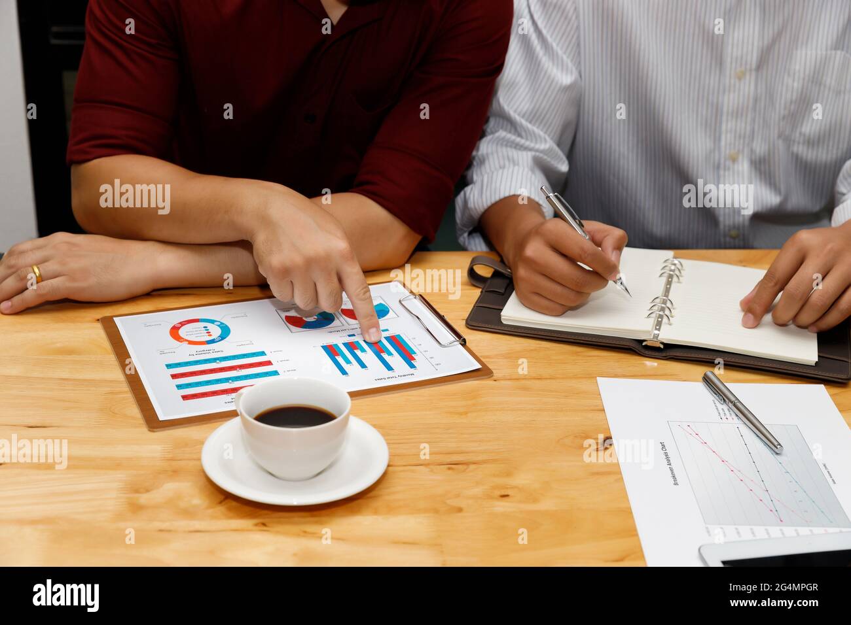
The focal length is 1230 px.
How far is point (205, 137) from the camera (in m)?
1.41
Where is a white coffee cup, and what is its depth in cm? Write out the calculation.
Pixel: (294, 440)
Edges: (239, 414), (345, 437)
Apparent size = sqrt((345 - 239)**2 + (437 - 414)**2) = 108 px
Physical size ~ 7.9 cm
Depth = focal length * physical size / apparent size = 1230 * 7.9 / 108 = 90.0 cm
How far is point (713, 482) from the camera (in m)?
0.95
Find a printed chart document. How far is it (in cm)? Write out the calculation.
Pixel: (278, 348)
Edges: (130, 356), (459, 346)
Apparent size = sqrt((459 - 130)**2 + (356 - 346)**2) = 329 px
Physical size ~ 29.1 cm
Depth = focal length * physical size / apparent size = 1230 * 29.1 / 329 = 108.8 cm
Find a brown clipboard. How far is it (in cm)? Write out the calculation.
Pixel: (230, 413)
Edges: (124, 372), (478, 359)
Apparent size = sqrt((478 - 124)**2 + (372 - 359)**2) = 354 px
Physical size ~ 29.9 cm
Depth = focal length * physical size / apparent size = 1230 * 29.9 / 354 = 103.9 cm
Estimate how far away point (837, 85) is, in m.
1.48
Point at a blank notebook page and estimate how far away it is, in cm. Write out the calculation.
Pixel: (606, 302)
Edges: (504, 322), (664, 282)
Apparent size = sqrt((664 - 504)**2 + (322 - 282)**2) = 165 px
Physical size ~ 15.7 cm
Depth = focal length * physical size / apparent size = 1230 * 15.7 / 165 = 117.0 cm
